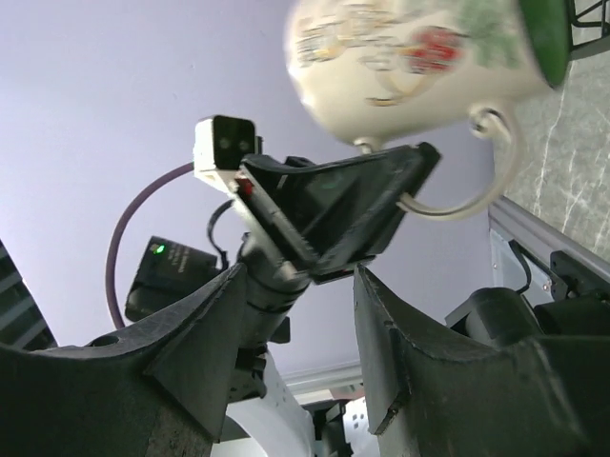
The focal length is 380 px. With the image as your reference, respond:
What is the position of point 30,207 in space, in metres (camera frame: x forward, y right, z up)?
(0.641, -0.487, 0.034)

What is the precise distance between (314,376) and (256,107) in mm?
523

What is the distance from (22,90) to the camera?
0.566 meters

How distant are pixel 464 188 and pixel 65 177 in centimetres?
66.0

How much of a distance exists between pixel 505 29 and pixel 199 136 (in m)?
0.217

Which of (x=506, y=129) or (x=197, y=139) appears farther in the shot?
(x=197, y=139)

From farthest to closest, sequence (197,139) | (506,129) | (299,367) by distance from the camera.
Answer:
(299,367) → (197,139) → (506,129)

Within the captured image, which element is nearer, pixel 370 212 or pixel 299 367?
pixel 370 212

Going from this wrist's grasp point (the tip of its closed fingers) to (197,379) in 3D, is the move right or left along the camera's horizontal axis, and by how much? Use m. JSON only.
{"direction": "left", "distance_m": 0.022}

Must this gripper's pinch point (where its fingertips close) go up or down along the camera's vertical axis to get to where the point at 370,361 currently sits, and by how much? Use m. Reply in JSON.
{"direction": "down", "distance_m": 0.019}

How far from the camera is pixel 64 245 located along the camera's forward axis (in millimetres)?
667

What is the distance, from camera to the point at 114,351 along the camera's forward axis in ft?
0.205

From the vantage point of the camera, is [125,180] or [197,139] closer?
[197,139]

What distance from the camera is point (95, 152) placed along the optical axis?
1.969 feet

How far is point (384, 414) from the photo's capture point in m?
0.082

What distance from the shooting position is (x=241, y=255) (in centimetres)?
27.7

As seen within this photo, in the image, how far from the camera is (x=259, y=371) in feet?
1.093

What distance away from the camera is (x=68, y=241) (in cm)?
66.5

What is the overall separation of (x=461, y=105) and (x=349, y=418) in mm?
401

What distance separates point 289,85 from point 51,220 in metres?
0.476

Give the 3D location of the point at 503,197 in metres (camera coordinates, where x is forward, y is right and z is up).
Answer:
(0.563, 0.289, 0.044)

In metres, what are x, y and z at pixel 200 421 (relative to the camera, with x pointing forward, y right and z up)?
(0.091, -0.027, -0.048)

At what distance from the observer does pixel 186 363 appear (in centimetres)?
8.1

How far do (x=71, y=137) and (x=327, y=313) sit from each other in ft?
1.730

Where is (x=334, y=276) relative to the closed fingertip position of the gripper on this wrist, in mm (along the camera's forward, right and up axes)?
(86, 19, -13)

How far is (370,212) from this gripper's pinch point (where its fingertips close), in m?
0.076

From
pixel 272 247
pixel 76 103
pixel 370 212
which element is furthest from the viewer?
pixel 76 103
